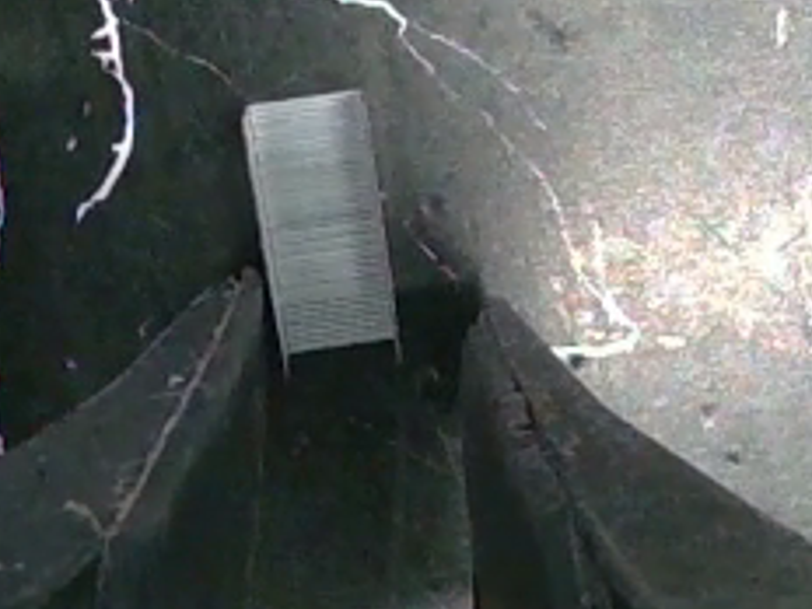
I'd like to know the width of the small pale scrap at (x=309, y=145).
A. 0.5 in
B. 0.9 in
A
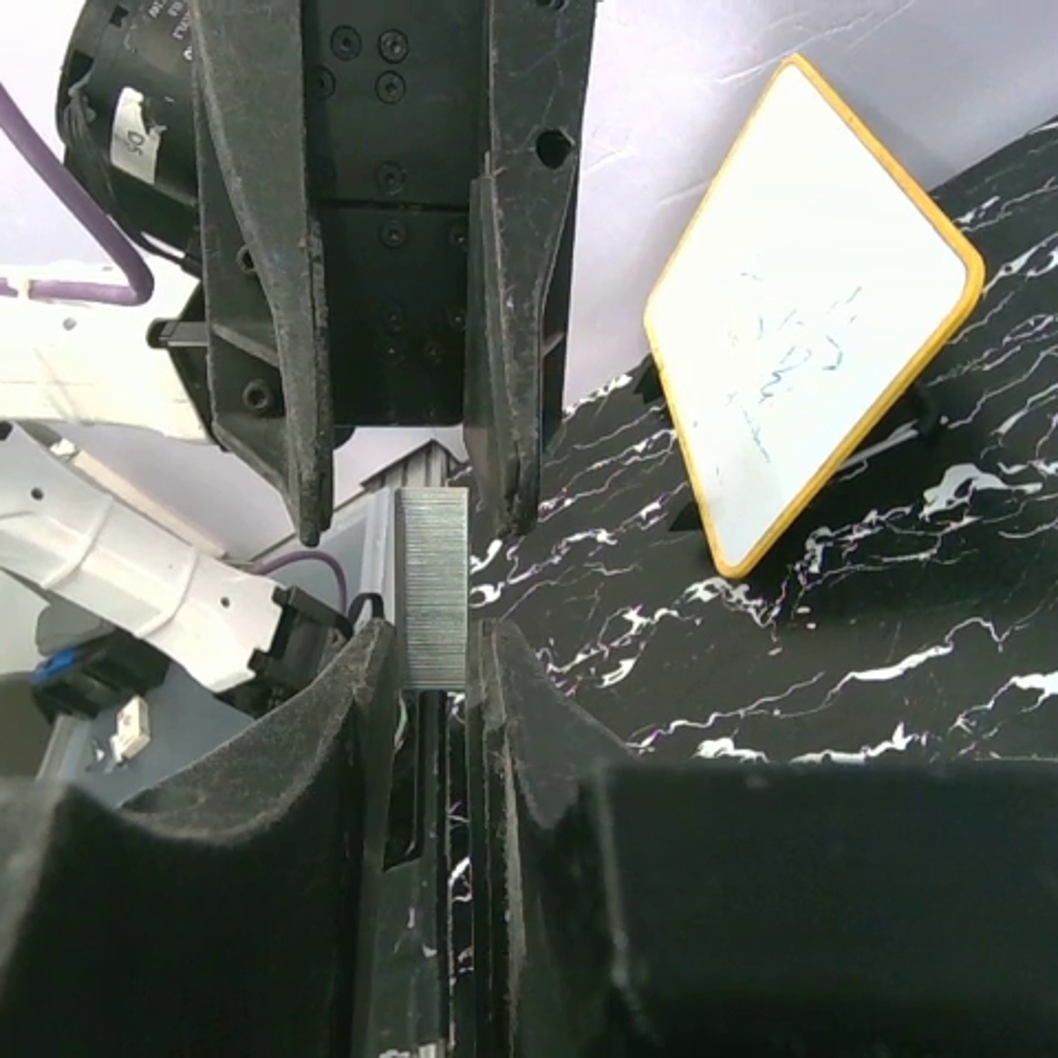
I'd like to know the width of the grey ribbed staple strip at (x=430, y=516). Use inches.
0.5 in.
